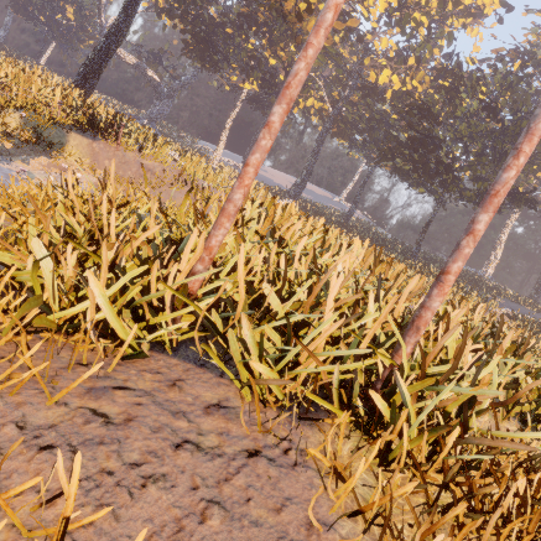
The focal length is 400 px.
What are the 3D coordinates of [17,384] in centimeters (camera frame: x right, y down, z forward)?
(-170, 77, 282)

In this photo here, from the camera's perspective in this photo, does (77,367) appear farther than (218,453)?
Yes

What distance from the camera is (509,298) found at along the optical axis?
39.6 meters

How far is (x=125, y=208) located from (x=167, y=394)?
4004 mm

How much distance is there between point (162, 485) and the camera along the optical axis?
2299mm

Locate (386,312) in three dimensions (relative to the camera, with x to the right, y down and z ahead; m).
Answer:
(1.07, 0.38, 3.57)

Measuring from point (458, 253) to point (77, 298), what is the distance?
11.6ft

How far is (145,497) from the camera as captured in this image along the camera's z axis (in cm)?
220

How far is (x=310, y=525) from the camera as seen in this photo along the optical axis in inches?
89.1

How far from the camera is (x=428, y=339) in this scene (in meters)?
5.01

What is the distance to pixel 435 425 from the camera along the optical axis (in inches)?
129

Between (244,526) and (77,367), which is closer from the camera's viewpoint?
(244,526)

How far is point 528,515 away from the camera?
240 cm

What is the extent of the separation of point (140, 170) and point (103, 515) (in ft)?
47.0

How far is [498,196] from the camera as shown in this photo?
3.35 metres

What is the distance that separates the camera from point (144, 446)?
8.31 feet

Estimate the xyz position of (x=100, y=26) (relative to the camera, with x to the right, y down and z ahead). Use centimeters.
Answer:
(-2232, -3236, 5316)

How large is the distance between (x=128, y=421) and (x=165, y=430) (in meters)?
0.25

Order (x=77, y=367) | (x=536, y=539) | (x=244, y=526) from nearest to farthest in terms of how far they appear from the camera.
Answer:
(x=244, y=526), (x=536, y=539), (x=77, y=367)

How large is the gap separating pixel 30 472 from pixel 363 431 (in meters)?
2.27

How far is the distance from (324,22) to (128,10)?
2599 centimetres

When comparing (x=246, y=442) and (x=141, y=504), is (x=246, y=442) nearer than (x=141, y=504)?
No

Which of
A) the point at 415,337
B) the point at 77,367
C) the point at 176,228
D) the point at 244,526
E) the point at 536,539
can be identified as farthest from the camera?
the point at 176,228
